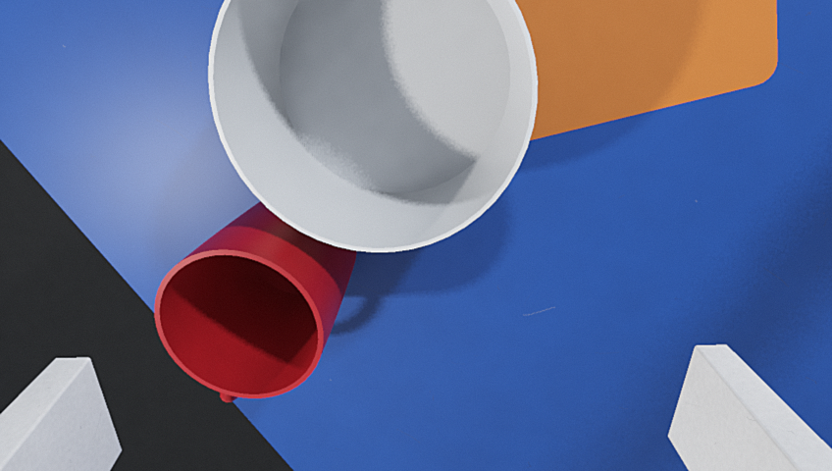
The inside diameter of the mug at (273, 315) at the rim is 8.9 centimeters.
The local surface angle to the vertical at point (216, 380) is 2 deg.
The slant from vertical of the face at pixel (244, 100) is 1 deg.
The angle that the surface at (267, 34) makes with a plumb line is 2 deg.
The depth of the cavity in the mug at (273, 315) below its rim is 11.2 centimeters.
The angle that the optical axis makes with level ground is 67 deg.
